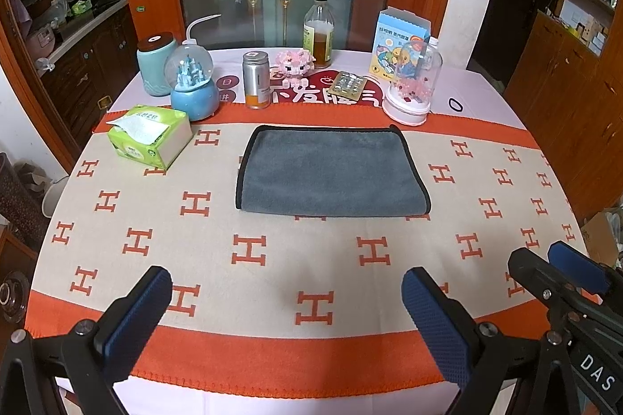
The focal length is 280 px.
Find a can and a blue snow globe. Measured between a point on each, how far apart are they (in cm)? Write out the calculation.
Can: pixel (257, 80), depth ≈ 50.0 cm
Blue snow globe: pixel (194, 85), depth ≈ 48.2 cm
Difference across the image ≈ 12.0 cm
Depth difference = 50.0 − 48.2 = 1.8 cm
Distance = √(difference across the image² + depth difference²) = √(12.0² + 1.8²) = 12.1 cm
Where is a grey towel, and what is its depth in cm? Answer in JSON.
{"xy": [330, 171], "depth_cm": 43.8}
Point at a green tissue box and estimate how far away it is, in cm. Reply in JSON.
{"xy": [149, 141], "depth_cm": 40.8}
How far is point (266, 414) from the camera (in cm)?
24.1
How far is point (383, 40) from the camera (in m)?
0.57
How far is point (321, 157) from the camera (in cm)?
45.5
